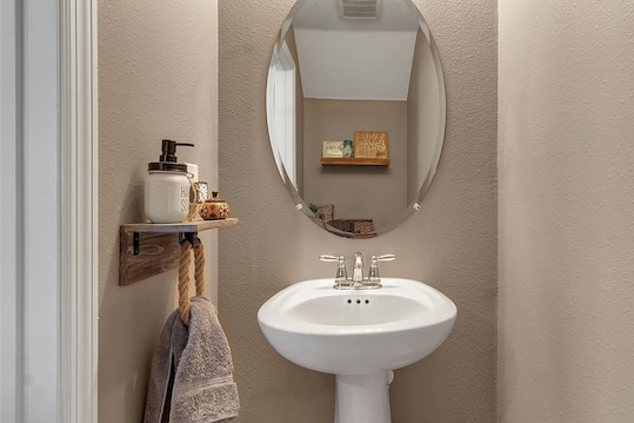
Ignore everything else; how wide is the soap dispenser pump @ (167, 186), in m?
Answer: 0.09
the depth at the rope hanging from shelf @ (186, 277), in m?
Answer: 1.23
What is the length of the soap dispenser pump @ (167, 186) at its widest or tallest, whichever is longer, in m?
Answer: 0.17
